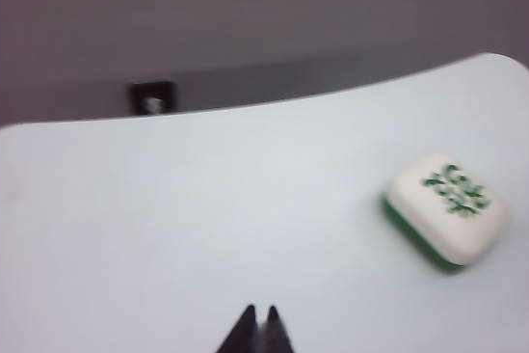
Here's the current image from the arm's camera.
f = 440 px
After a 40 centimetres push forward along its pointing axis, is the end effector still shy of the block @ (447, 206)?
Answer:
No
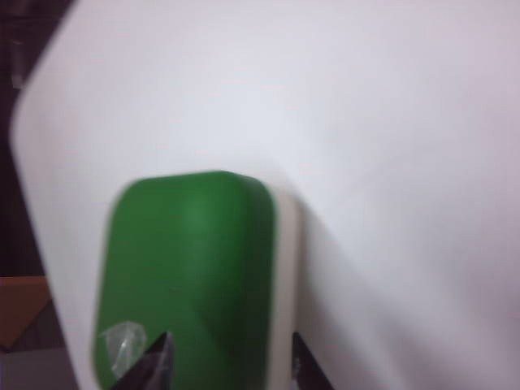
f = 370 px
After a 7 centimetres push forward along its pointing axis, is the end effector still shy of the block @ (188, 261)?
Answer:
No
